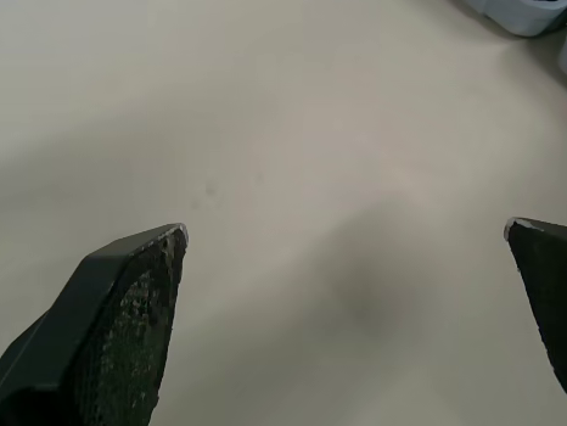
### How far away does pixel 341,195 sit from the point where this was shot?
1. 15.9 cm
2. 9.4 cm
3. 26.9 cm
1

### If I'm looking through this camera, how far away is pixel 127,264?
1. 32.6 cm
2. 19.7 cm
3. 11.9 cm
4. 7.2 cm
4

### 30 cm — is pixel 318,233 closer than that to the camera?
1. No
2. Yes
2

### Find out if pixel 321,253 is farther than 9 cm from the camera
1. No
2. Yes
2

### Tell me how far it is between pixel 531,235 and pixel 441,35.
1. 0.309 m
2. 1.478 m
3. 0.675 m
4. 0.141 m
4

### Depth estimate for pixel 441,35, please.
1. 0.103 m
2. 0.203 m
2

